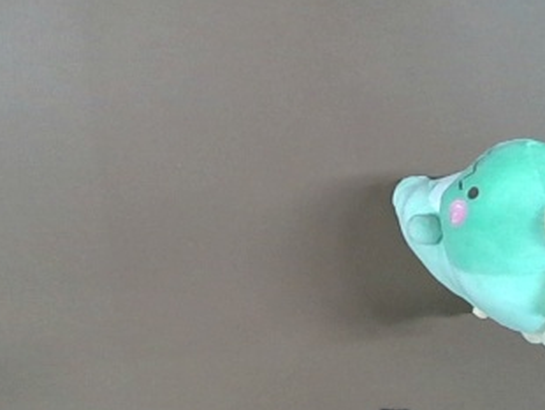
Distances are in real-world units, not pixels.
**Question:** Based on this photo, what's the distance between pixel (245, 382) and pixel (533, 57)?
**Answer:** Approx. 14.8 in.

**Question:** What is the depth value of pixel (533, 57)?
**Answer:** Approx. 22.8 in.

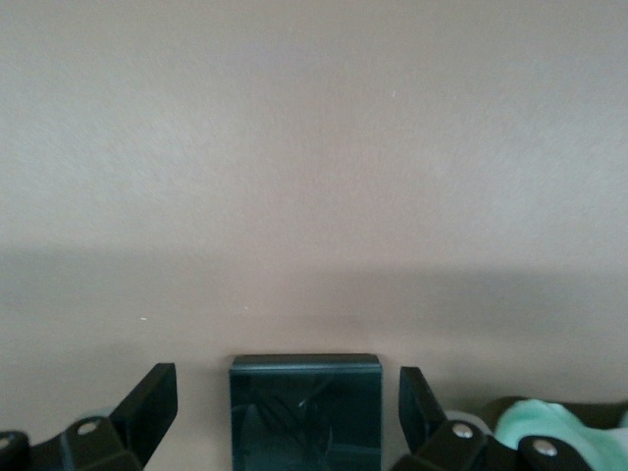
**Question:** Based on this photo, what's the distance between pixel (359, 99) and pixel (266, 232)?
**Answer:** Approx. 3.1 in.

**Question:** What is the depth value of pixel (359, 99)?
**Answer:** Approx. 7.2 in.

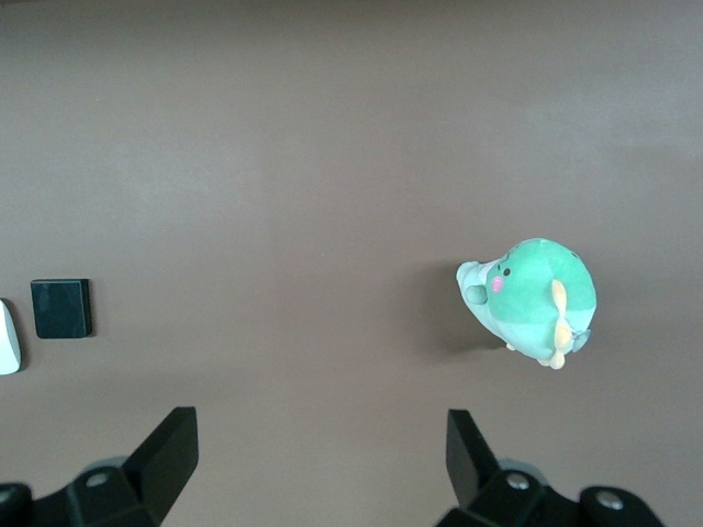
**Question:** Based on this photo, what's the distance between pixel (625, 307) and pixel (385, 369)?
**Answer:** Approx. 13.6 in.

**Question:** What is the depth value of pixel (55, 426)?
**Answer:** Approx. 24.8 in.

